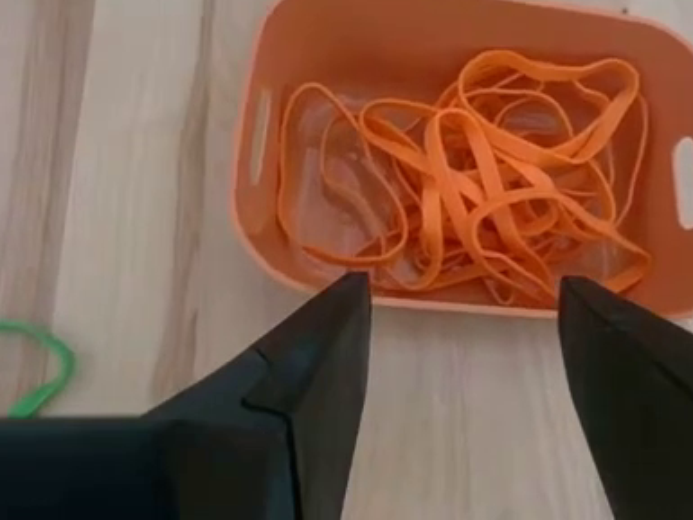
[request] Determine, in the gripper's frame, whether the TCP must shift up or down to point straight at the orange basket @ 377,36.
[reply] Move the gripper up.
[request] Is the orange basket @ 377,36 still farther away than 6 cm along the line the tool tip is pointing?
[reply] yes
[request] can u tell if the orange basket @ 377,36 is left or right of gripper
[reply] I'd say left.
